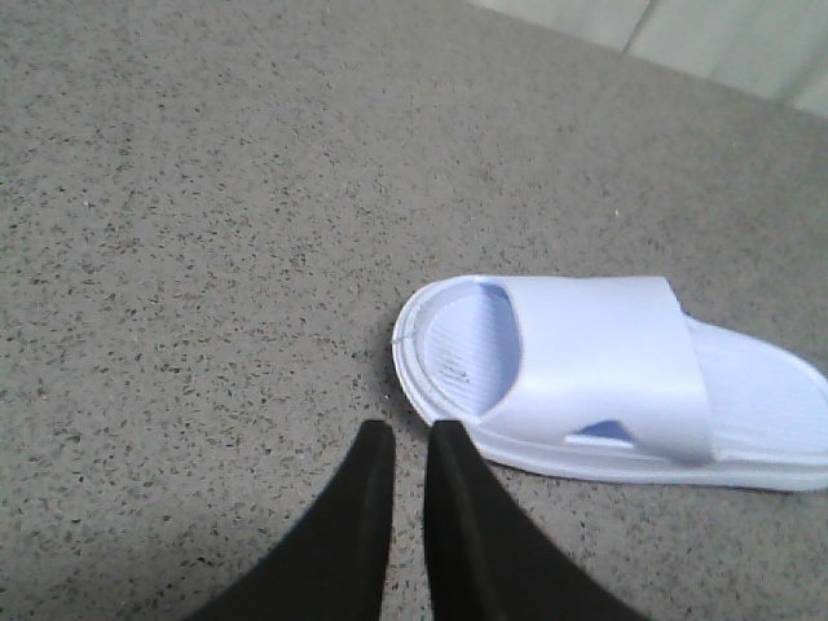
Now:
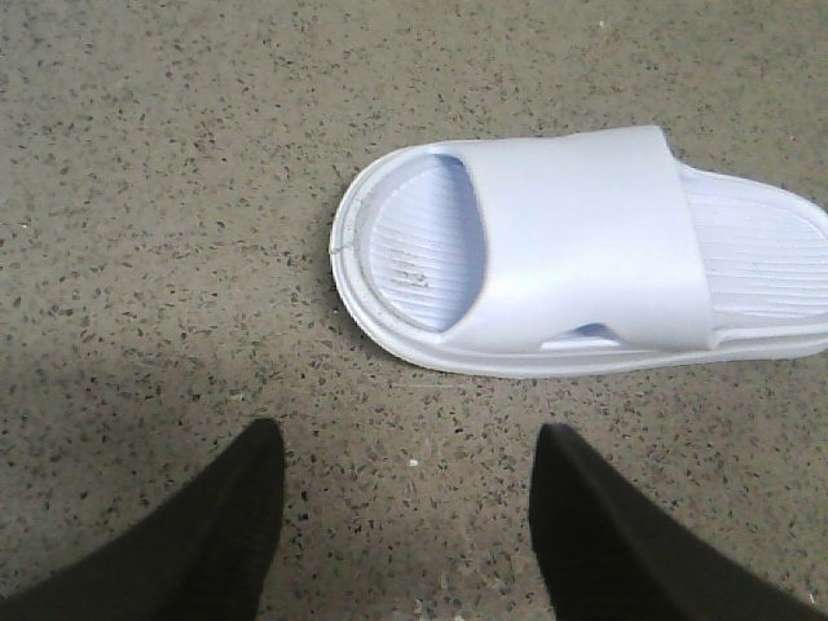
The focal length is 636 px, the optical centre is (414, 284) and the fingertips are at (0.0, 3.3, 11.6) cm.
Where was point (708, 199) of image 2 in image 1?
[711, 348]
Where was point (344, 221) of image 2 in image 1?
[406, 318]
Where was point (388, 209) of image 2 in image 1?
[440, 318]
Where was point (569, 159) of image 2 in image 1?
[592, 294]
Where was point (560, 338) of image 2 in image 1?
[582, 433]
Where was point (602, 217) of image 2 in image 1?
[618, 336]
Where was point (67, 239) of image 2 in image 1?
[184, 316]
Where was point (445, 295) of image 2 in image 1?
[482, 392]
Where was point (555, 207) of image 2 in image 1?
[579, 325]
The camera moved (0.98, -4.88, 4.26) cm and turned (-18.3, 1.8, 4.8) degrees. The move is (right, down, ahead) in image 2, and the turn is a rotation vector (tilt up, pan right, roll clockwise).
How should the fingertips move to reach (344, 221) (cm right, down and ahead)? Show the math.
Same point in image 1: (406, 318)
Lens distortion: small
Corrected for the turn = (406, 318) rotated by (18.3, -1.8, -4.8) degrees = (379, 112)
Parallax in y = 112 - 221 = -109 px
Pixels from centre = 112 - 284 = -172 px
Depth = (focal length * move down - pixels from centre * move ahead) / parallax = (636 * (-4.88) - (-172) * 4.26) / (-109) = (-3103.68 - (-732.72)) / (-109) = -2370.96 / (-109) = 21.8 cm
Right of the camera = (x - centre x) * depth / focal length = (344 - 414) * 21.8 / 636 = -2.4 cm
Down from the camera = (y - centre y) * depth / focal length = (221 - 284) * 21.8 / 636 = -2.2 cm
Offset = (right, down, depth) - fingertips = (-2.4, -2.2, 21.8) - (0.0, 3.3, 11.6) = (-2.4, -5.5, 10.2) cm
Between the fingers? no
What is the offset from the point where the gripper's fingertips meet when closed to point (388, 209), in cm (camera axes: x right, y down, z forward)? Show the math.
Same point in image 1: (440, 318)
Lens distortion: small
Corrected for the turn = (440, 318) rotated by (18.3, -1.8, -4.8) degrees = (414, 109)
Parallax in y = 109 - 209 = -100 px
Pixels from centre = 109 - 284 = -175 px
Depth = (focal length * move down - pixels from centre * move ahead) / parallax = (636 * (-4.88) - (-175) * 4.26) / (-100) = (-3103.68 - (-745.5)) / (-100) = -2358.18 / (-100) = 23.6 cm
Right of the camera = (x - centre x) * depth / focal length = (388 - 414) * 23.6 / 636 = -1.0 cm
Down from the camera = (y - centre y) * depth / focal length = (209 - 284) * 23.6 / 636 = -2.8 cm
Offset = (right, down, depth) - fingertips = (-1.0, -2.8, 23.6) - (0.0, 3.3, 11.6) = (-1.0, -6.1, 12.0) cm
Between the fingers? no
